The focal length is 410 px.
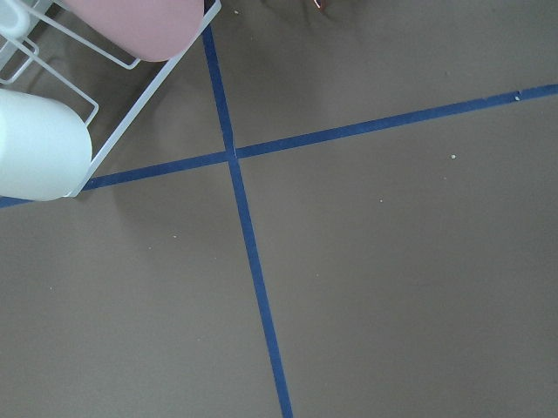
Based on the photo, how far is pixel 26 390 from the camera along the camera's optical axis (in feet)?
1.260

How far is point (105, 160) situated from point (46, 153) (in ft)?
0.423

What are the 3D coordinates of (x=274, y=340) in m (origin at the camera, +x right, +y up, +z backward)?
(-0.005, -0.120, -0.378)

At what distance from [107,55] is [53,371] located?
11.80 inches

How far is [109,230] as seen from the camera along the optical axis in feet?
1.239

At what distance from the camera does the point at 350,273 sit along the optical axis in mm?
374

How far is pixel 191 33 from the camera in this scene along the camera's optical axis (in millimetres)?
305

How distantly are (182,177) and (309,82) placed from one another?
0.145 metres

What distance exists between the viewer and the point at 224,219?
0.375 meters

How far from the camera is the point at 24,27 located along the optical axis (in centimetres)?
21.9

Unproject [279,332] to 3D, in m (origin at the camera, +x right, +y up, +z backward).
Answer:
(0.000, -0.113, -0.378)

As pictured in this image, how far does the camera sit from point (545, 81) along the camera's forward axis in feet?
1.197

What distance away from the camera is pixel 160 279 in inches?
14.89

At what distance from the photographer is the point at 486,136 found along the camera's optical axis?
0.368 m

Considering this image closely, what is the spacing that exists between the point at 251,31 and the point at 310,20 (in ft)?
0.180

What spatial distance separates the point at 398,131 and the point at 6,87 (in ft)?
1.196

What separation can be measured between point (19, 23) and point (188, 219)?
0.659 ft

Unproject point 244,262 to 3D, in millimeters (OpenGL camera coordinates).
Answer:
(-32, -48, -376)
